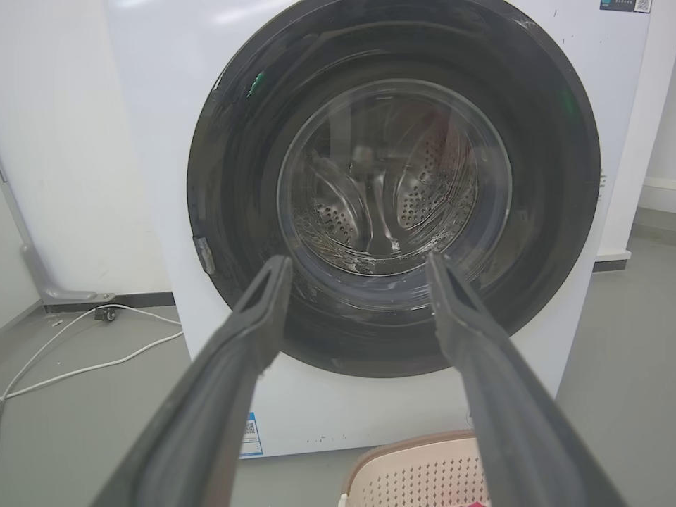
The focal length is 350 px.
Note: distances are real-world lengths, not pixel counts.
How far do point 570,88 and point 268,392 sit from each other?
57.9cm

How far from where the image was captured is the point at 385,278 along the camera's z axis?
539mm

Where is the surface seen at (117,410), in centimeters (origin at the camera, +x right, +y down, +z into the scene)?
(-49.0, 35.0, 80.9)

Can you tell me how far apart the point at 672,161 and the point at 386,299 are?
1.725m

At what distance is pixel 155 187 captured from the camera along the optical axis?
1.361 ft

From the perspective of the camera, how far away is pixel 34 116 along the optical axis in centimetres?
93.4

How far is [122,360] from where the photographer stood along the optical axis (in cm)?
95.6

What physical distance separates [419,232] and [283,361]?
0.285m

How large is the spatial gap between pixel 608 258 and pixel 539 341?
894 millimetres

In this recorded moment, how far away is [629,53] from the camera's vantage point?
363 mm

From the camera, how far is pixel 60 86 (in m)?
0.903

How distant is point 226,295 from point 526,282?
39.4cm

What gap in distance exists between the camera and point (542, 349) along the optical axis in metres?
0.553

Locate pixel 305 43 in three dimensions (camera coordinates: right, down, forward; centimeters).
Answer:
(-3.2, -20.3, 33.0)

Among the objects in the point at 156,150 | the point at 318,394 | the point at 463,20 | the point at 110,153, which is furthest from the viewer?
the point at 110,153

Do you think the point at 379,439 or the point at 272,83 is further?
the point at 379,439

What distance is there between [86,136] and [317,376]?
91.2 cm

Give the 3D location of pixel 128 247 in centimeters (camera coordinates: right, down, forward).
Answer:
(-63.8, -1.9, 110.3)

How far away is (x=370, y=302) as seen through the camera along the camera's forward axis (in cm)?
52.0

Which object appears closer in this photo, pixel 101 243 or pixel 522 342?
pixel 522 342

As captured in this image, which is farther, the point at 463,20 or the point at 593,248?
the point at 593,248

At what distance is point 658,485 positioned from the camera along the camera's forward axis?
53.6cm

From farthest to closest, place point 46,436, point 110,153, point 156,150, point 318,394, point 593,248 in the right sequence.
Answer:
point 110,153 → point 46,436 → point 318,394 → point 593,248 → point 156,150
